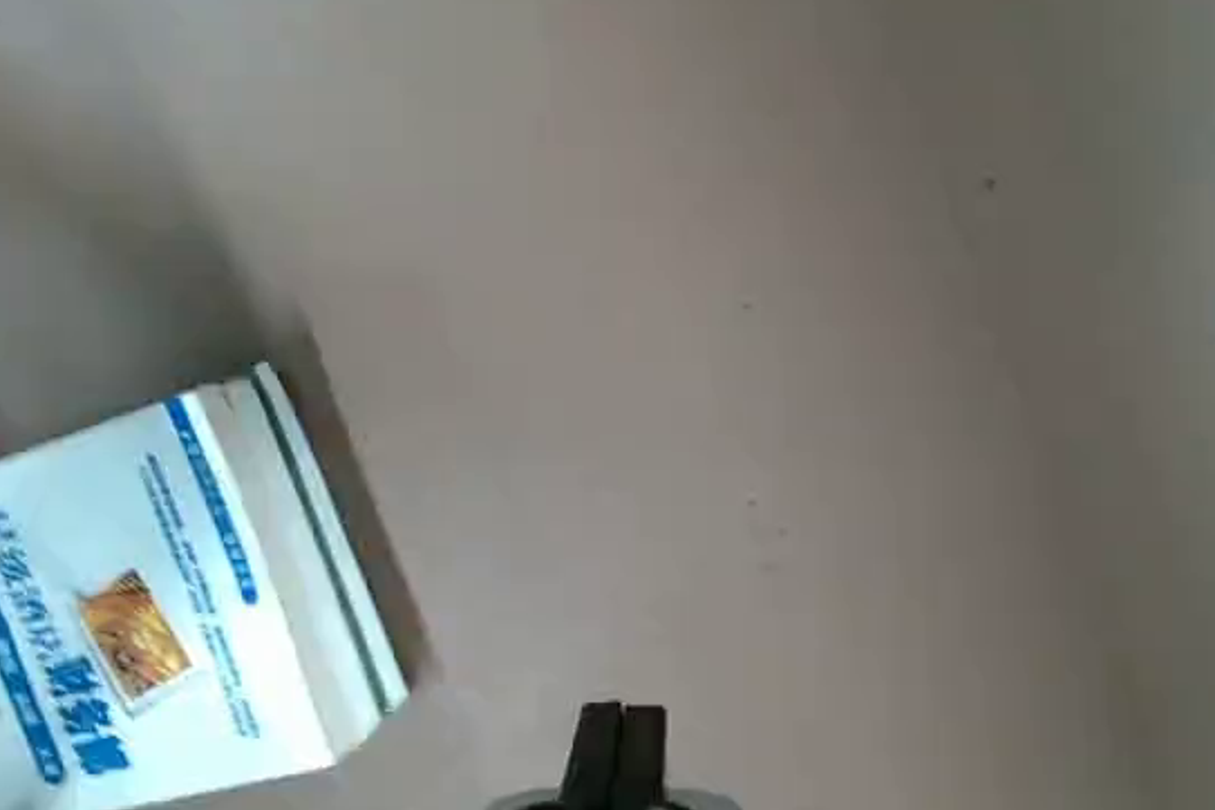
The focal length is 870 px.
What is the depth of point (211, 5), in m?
0.369
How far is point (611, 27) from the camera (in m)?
0.339
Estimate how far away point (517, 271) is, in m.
0.364
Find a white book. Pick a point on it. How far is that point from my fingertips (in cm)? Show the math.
Where the fingertips would meet: pixel (626, 741), depth: about 15.6 cm
White book: pixel (171, 636), depth: about 36.6 cm
Ahead = object depth - fingertip depth = 36.6 - 15.6 = 21.0 cm
Right of the fingertips: about -20.6 cm
Down from the fingertips: about 3.0 cm
Straight-line distance = sqrt(ahead^2 + right^2 + down^2) = sqrt(21.0^2 + (-20.6)^2 + 3.0^2) = 29.6 cm
